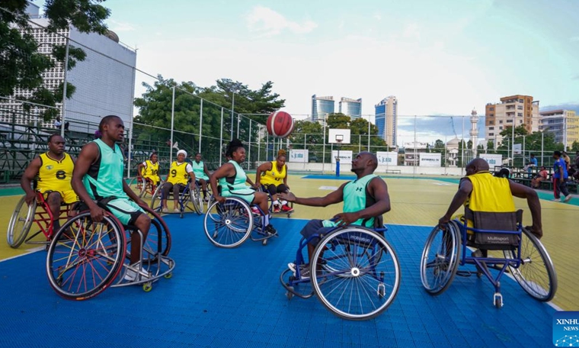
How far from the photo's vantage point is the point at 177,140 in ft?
50.1

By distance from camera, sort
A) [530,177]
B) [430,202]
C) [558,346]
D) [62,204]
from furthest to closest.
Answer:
1. [530,177]
2. [430,202]
3. [62,204]
4. [558,346]

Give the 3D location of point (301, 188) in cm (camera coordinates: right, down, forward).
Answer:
(42, 52, 1248)

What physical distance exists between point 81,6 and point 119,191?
12.5m

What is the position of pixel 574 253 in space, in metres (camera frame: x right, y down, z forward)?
(3.39, 0.95, 4.20)

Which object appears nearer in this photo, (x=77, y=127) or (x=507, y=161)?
(x=77, y=127)

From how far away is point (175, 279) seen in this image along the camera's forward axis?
3066 millimetres

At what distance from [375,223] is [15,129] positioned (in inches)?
454

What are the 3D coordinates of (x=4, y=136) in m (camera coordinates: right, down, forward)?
(-8.04, -1.06, 10.25)

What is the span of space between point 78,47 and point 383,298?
32.7 feet

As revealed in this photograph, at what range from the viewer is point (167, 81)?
21.4m

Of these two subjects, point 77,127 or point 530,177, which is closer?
point 77,127

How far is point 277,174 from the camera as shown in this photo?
21.0 ft

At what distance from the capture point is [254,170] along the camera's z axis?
2320cm

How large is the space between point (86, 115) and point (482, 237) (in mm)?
13097

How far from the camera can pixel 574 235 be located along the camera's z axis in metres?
5.27

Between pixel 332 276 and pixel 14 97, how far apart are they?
11712 millimetres

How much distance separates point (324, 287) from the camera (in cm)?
287

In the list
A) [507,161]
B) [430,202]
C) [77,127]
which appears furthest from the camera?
[507,161]

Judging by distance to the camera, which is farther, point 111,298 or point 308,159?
point 308,159

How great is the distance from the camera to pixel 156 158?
855 centimetres

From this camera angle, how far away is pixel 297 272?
8.74ft

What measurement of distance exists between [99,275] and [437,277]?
2.77m
